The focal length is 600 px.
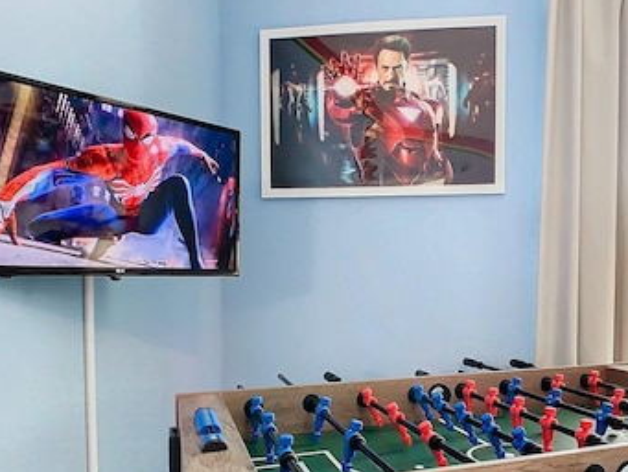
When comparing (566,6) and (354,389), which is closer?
(354,389)

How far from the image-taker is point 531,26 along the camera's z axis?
2.26 meters

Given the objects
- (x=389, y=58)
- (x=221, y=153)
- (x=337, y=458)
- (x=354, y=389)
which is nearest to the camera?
(x=337, y=458)

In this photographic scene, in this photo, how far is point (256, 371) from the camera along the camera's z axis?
96.2 inches

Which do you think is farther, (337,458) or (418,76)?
(418,76)

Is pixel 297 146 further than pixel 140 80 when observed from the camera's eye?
Yes

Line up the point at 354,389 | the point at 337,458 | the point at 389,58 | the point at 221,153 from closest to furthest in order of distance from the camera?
1. the point at 337,458
2. the point at 354,389
3. the point at 221,153
4. the point at 389,58

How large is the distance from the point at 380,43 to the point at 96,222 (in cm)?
131

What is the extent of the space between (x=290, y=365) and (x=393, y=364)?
0.42 meters

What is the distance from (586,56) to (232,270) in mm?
1444

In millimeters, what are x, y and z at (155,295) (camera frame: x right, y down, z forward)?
(-514, 208, 2071)

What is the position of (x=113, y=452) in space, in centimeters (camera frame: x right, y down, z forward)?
(-59, 65, 182)

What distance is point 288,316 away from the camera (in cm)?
242

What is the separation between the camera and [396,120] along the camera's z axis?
7.67 feet

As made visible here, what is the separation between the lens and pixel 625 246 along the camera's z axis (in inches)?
80.3

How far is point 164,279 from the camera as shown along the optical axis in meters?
2.12

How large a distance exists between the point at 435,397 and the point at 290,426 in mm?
381

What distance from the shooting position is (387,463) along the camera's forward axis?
112 cm

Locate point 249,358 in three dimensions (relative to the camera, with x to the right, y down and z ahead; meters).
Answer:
(-0.25, 0.50, 2.45)

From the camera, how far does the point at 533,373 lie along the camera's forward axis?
1.69 m

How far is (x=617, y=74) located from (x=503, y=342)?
1041 mm

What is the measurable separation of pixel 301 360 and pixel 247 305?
31cm

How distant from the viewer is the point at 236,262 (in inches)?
80.8
